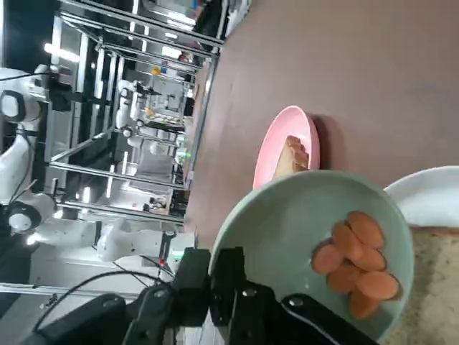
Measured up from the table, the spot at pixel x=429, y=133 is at 0mm.
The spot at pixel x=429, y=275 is 24mm above the table.
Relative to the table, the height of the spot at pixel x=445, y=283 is 23mm.
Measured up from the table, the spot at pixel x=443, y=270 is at 23mm.
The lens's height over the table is 185mm.
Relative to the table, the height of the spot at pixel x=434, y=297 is 23mm.
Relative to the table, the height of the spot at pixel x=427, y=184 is 17mm.
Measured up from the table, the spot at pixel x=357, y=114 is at 0mm.
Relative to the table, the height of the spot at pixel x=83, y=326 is 202mm.
